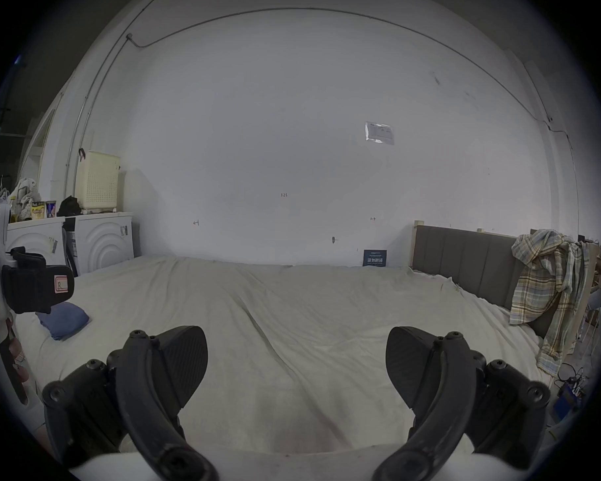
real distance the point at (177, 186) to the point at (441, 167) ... 208 cm
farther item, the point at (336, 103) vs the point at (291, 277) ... The point at (336, 103)
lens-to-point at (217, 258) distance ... 125 cm
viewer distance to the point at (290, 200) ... 120 cm
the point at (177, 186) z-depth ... 118 cm
